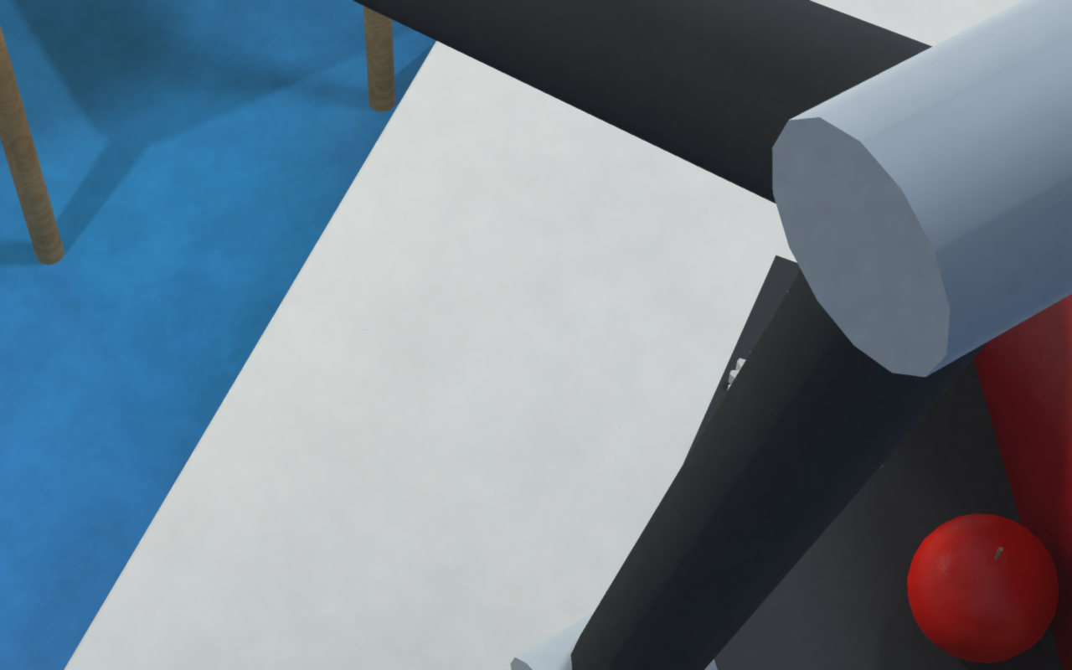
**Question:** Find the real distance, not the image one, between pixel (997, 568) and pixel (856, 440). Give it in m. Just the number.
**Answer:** 0.51

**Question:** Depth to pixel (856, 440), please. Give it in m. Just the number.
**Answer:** 0.64

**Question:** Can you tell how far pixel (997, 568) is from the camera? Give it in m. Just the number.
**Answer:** 1.12

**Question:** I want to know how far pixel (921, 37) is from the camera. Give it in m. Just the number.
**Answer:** 1.40

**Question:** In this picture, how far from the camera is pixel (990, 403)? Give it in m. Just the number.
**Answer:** 1.25

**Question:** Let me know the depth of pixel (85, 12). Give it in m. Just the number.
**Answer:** 2.33

